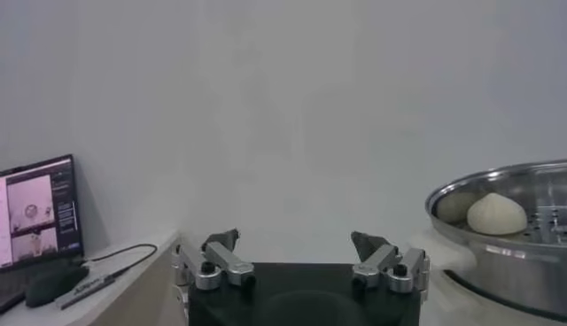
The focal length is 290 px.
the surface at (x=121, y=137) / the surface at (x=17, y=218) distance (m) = 0.33
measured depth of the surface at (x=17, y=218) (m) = 0.72
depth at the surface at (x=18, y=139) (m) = 0.75
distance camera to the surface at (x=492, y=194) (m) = 0.45
